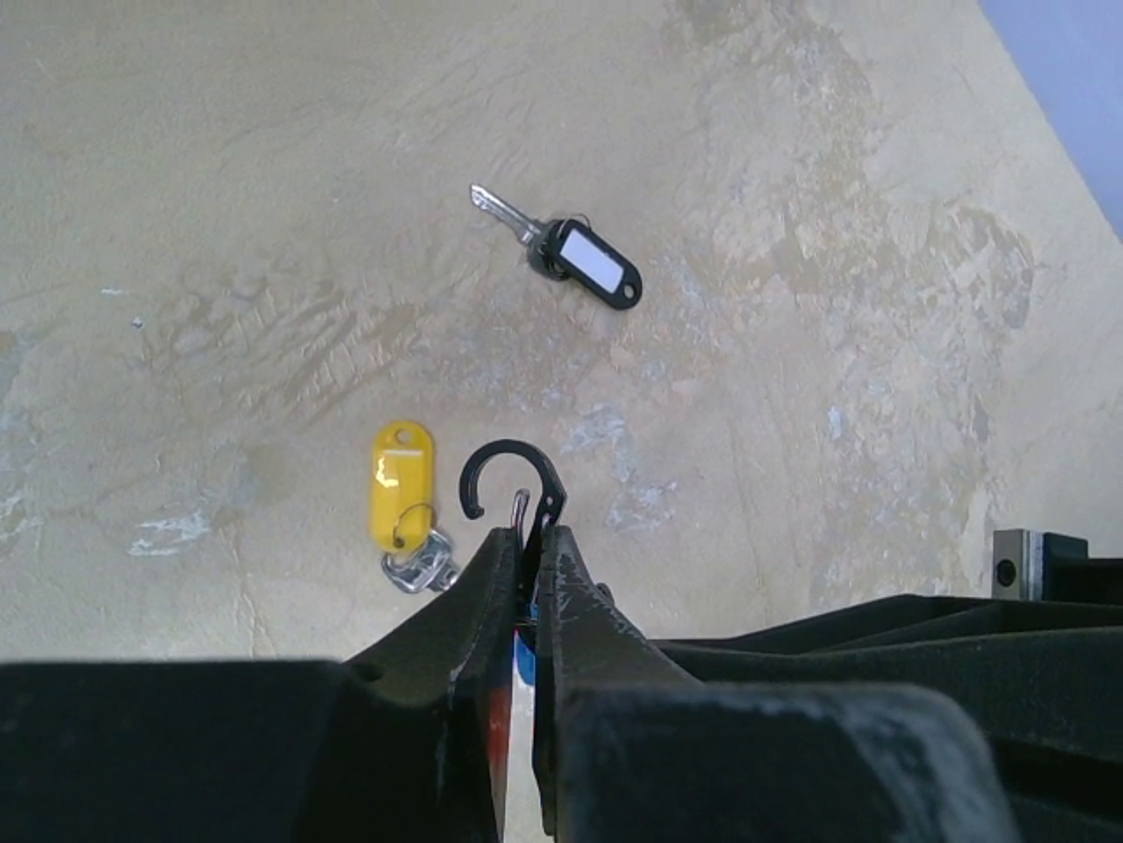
Longest side of the yellow-tagged key at <404, 443> — how long? (in millimeters) Return JSON. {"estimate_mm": 48}
Please work out how wide the yellow-tagged key at <404, 443> is. (in millimeters) Return JSON. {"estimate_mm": 22}
